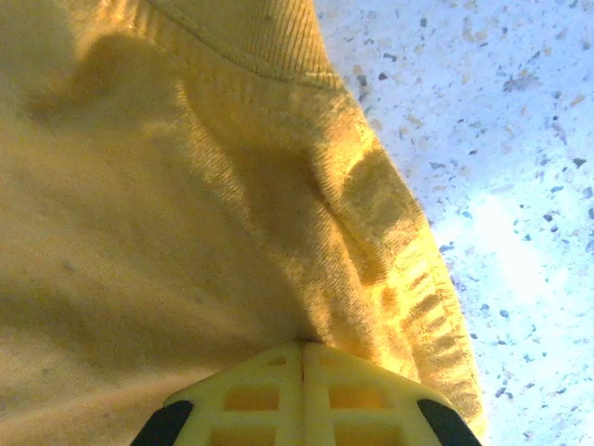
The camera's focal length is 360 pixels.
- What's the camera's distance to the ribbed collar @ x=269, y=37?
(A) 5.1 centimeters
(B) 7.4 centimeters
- B
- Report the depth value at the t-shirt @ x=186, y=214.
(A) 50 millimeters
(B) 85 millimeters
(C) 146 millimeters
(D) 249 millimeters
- B
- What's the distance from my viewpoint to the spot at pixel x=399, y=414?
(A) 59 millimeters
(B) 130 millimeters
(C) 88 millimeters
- A
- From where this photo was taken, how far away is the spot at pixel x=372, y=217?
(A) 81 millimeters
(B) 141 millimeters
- A
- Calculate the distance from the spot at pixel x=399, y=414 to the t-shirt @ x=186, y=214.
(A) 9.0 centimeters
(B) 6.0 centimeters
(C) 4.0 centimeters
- B
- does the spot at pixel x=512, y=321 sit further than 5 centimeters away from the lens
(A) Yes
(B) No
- A
